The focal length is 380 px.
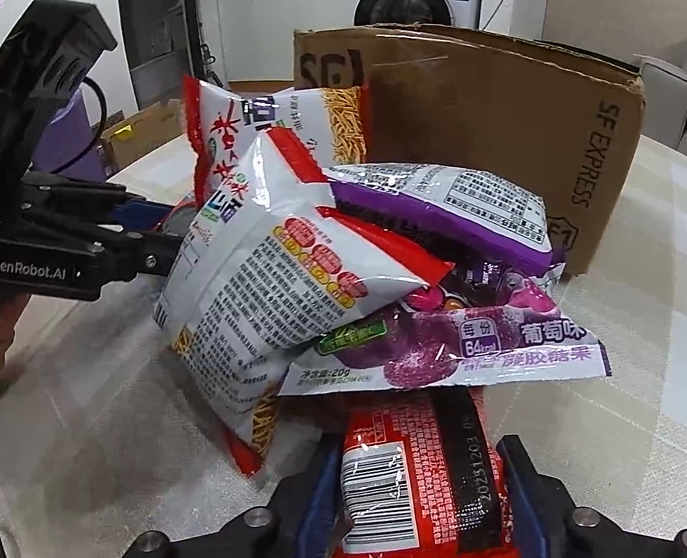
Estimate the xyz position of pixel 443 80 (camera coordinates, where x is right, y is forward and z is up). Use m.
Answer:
(0.042, 0.160, 0.096)

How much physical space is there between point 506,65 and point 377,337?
129 millimetres

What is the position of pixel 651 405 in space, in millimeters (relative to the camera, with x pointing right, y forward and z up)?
(130, 116, -50)

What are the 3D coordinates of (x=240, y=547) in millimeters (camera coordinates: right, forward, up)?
(-24, 62, -52)

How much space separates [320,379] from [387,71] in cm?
15.7

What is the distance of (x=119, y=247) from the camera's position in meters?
0.126

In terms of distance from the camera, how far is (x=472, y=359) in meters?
0.086

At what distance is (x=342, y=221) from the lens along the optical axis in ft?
0.366

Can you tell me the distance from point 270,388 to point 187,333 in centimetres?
3.6

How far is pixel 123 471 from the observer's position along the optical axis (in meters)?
0.126

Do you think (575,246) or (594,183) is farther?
(575,246)

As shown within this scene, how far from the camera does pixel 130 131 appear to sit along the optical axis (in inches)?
49.52

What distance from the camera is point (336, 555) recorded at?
8.2 centimetres

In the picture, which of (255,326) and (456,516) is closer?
(456,516)

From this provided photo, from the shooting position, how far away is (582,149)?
13.3 cm

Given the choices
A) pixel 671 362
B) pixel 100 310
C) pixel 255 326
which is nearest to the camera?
pixel 255 326

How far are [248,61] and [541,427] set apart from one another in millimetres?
2893

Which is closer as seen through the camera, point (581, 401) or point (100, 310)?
point (581, 401)

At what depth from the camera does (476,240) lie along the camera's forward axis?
10.6 centimetres

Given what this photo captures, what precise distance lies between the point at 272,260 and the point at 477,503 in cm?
8.7

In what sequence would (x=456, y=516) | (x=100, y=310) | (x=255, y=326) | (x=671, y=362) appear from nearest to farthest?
(x=456, y=516), (x=255, y=326), (x=671, y=362), (x=100, y=310)

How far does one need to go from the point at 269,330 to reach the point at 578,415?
0.391 ft

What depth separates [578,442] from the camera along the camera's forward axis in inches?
4.43
